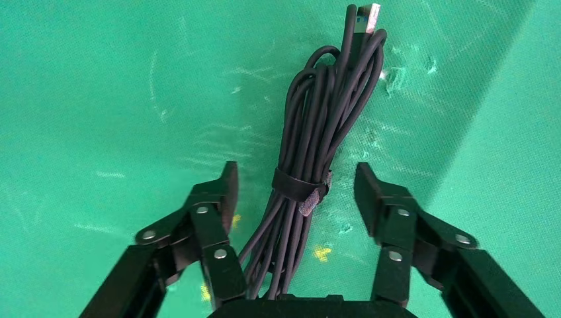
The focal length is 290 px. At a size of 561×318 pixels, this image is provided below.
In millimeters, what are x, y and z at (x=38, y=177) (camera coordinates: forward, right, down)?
(194, -166, 10)

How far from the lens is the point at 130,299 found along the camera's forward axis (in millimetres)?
78

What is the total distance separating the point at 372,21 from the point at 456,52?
0.171ft

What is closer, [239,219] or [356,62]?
[356,62]

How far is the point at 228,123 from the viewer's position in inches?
6.87

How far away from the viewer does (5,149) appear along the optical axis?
0.626 ft

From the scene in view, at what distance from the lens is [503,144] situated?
0.536 ft

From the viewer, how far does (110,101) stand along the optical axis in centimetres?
17.8

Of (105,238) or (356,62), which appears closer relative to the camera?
(356,62)

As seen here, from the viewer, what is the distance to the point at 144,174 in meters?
0.188

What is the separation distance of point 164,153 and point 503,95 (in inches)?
7.91

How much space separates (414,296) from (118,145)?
219mm

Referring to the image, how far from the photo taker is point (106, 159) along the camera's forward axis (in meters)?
0.187

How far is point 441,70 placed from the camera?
0.514 ft

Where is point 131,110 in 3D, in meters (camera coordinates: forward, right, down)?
(0.178, -0.093, -0.032)

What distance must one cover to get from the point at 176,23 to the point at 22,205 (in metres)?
0.168

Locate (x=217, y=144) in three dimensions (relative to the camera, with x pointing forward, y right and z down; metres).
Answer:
(0.178, -0.039, -0.011)

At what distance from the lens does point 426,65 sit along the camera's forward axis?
15.7cm

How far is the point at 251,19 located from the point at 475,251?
5.94 inches

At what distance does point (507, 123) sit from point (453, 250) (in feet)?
0.345
